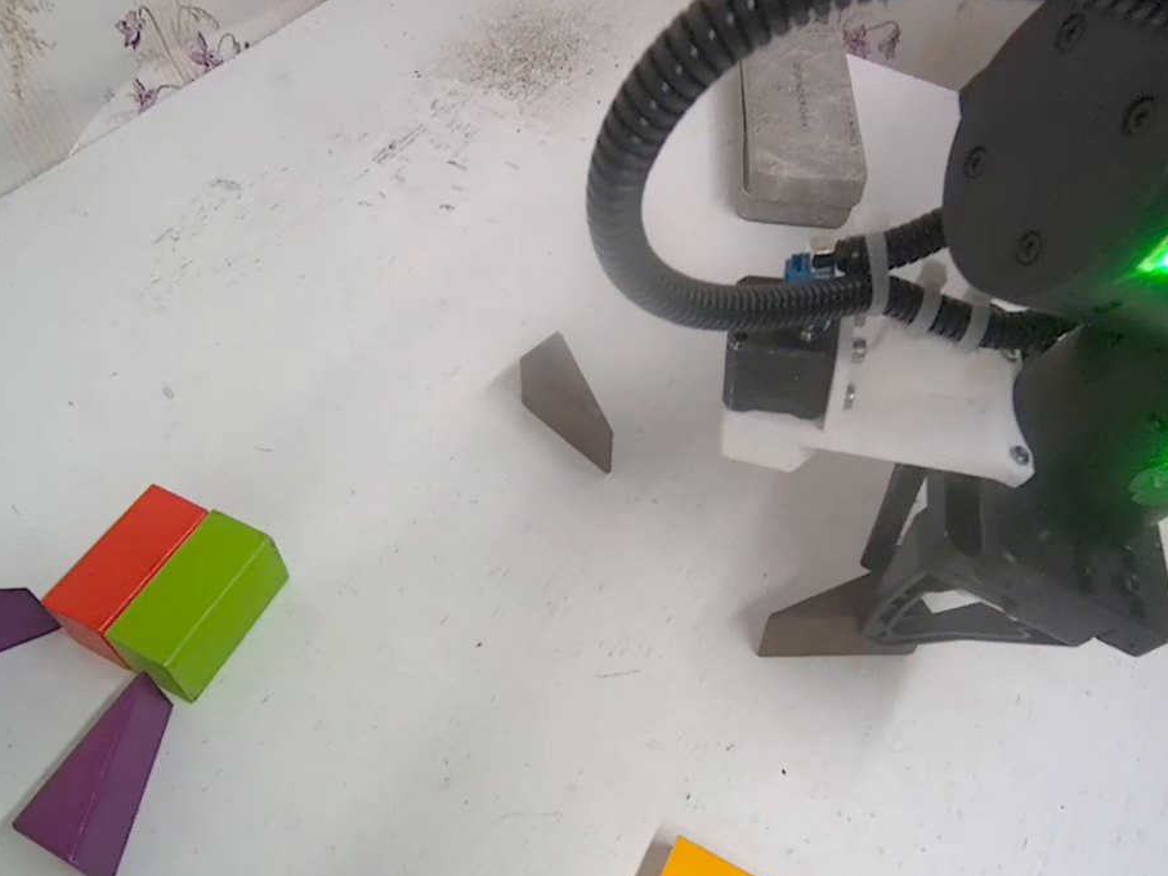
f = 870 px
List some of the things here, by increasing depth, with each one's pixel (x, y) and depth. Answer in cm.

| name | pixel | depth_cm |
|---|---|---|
| green block | [180, 629] | 31.7 |
| orange rectangular block | [94, 594] | 32.4 |

